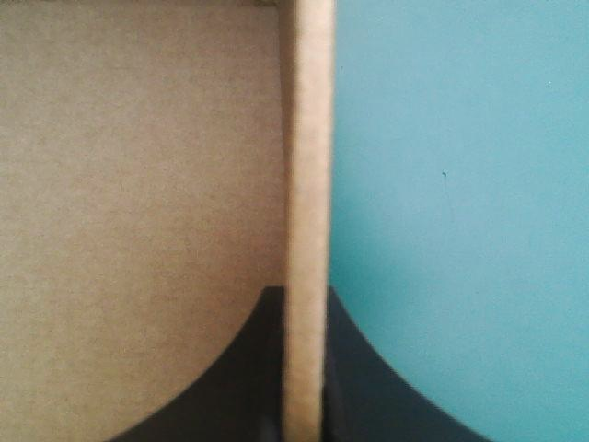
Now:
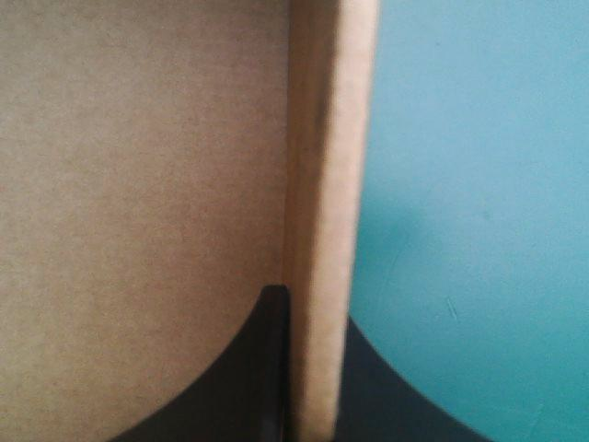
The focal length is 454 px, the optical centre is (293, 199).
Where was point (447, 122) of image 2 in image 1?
hidden
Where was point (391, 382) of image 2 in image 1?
on the gripper
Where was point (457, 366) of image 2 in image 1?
out of view
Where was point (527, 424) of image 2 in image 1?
out of view
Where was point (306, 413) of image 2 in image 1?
moved
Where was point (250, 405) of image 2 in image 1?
on the gripper
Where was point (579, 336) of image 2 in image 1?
out of view
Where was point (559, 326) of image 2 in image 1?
out of view
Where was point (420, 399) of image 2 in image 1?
on the gripper
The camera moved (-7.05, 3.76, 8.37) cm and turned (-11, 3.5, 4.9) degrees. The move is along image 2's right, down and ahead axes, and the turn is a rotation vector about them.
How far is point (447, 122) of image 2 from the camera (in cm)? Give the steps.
In image 1: hidden, so can't triangulate
Depth by eye ≈ 15.0 cm
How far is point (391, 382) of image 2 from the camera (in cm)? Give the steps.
In image 1: it moves with the camera, so can't triangulate
Depth by eye ≈ 7.7 cm
